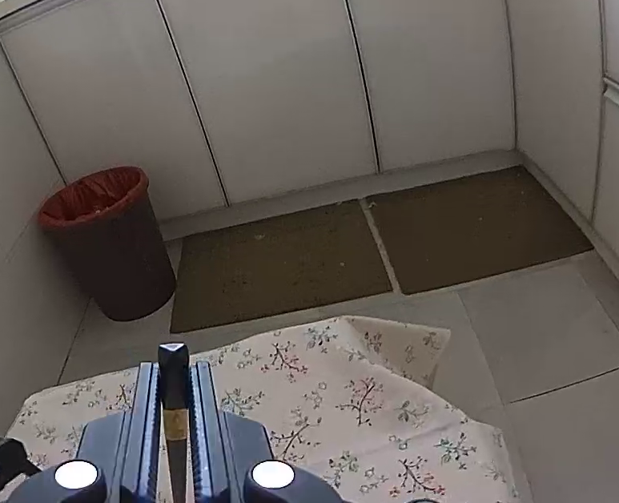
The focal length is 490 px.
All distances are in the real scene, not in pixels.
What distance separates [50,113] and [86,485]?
3.986 ft

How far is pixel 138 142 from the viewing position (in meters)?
1.14

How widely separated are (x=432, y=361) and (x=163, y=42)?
85.9 cm

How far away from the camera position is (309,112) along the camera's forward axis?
1155 mm

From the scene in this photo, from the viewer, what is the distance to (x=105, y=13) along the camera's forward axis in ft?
3.09

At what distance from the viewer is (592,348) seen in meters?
0.82

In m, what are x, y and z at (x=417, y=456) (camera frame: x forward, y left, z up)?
(0.461, -0.118, -0.200)

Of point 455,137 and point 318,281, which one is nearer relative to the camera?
point 318,281

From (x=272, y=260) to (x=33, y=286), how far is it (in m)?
0.57

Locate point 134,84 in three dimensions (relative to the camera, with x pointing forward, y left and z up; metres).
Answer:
(1.054, 0.391, 0.395)

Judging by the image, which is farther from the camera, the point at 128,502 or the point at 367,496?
the point at 367,496

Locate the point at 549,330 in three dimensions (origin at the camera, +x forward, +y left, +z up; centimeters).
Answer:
(87.8, -48.0, -14.5)

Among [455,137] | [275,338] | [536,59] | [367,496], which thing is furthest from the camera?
[455,137]

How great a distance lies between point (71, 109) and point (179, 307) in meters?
0.55

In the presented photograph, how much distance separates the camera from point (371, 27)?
1.05 meters

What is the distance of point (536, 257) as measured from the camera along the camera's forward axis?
1.04 metres

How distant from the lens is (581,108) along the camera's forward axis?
0.88 meters

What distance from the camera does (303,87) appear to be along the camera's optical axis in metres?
1.12

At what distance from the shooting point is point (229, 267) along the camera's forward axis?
47.88 inches

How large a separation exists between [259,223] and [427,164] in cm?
48.4

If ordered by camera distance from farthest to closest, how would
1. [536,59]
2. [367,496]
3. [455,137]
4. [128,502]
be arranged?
[455,137]
[536,59]
[367,496]
[128,502]

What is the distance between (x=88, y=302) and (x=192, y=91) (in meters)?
0.61
